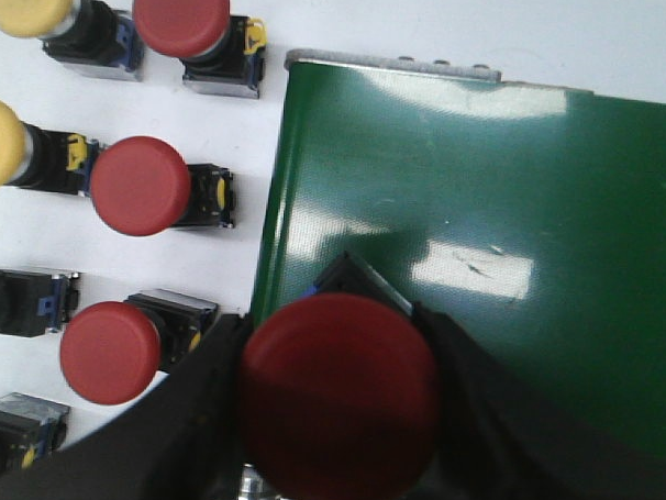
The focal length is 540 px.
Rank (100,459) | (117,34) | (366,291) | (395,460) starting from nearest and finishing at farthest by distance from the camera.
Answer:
(100,459) < (395,460) < (366,291) < (117,34)

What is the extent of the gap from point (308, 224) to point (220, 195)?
5.7cm

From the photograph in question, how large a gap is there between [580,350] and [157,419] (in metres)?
0.159

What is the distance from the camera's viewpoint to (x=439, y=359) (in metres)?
0.107

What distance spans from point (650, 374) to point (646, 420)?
16mm

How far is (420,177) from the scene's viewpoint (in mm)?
197

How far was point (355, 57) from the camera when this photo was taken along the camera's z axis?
0.197 meters

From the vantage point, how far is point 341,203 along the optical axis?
0.199m

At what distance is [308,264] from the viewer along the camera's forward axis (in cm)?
20.0

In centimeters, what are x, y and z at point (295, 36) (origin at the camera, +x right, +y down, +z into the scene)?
(-1.9, -10.9, 27.1)

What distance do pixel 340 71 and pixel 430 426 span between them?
0.466 ft

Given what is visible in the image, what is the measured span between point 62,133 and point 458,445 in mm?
227

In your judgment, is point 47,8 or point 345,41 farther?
point 345,41

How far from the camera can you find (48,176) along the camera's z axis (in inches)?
9.47

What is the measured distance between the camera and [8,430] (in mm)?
244

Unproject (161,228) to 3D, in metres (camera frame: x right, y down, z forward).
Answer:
(-0.064, -0.008, 0.202)

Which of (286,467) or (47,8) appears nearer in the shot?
(286,467)

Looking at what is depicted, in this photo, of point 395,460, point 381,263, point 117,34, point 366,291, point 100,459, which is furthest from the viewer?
point 117,34

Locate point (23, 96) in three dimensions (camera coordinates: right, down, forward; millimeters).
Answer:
(-164, -82, 284)

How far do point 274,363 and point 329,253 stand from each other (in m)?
0.104

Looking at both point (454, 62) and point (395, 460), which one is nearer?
point (395, 460)

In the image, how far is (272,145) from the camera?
0.271m

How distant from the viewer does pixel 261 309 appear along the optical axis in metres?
0.202
